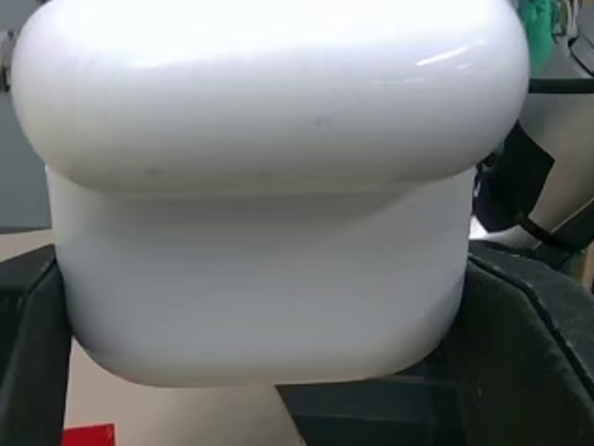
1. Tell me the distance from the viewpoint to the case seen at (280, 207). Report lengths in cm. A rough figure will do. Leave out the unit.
8
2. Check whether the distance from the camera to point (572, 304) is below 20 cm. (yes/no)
Yes
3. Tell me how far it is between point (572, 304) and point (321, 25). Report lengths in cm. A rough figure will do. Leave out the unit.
4
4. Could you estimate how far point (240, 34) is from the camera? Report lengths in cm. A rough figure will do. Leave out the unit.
7
